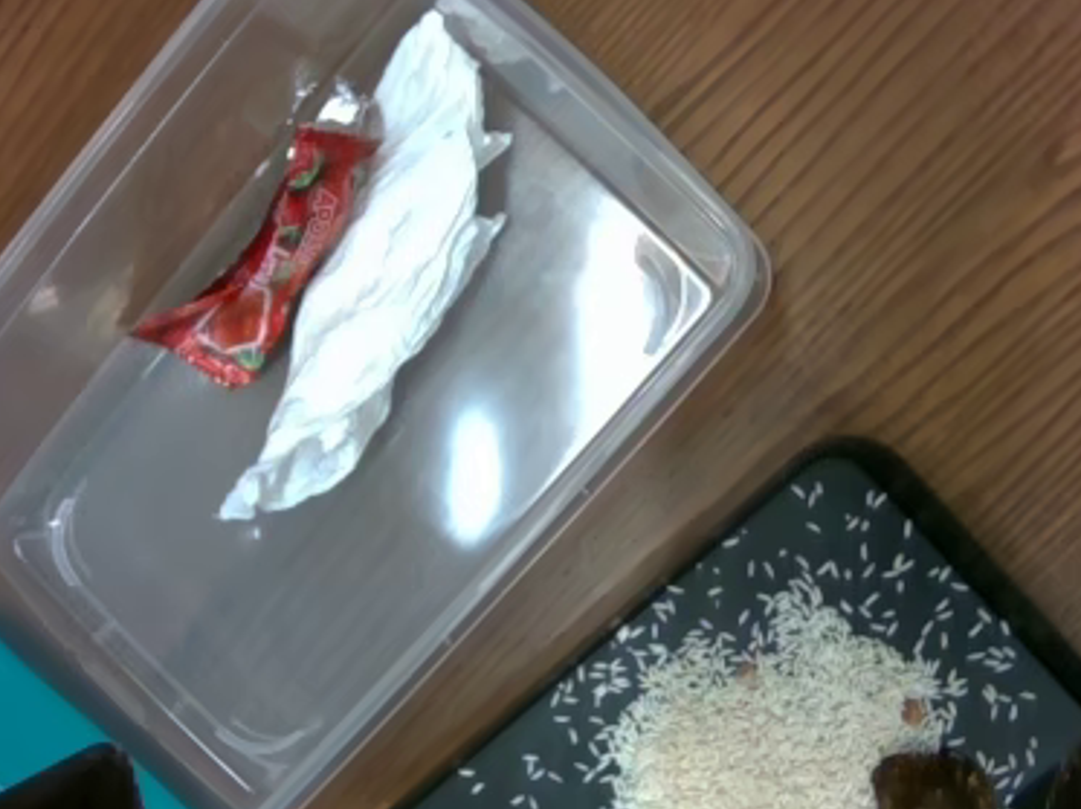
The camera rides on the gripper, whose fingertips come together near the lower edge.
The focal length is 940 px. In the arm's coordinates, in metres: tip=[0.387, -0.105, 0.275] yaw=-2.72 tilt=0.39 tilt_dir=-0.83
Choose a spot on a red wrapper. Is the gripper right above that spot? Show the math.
Red wrapper: at (227, 329)
Spot straight below the gripper: (683, 498)
Gap right in the image ≈ -0.181 m
Gap up in the image ≈ 0.067 m
Image right, in the arm's axes = (cos(yaw), sin(yaw)) = (cos(-2.72), sin(-2.72)) = (-0.912, -0.409)
Image up, in the arm's axes = (-sin(yaw), cos(yaw)) = (0.409, -0.912)
Move = gap right · image right + gap up · image up = -0.181 · (-0.912, -0.409) + 0.067 · (0.409, -0.912) = (0.192, 0.013) m
Goal = tip + move = (0.387, -0.105) + (0.192, 0.013) = (0.579, -0.092) m
Length of the move = √(0.192² + 0.013²) = 0.192 m
Lined up (within 0.02 m)? 0.192 ≥ 0.02, so no
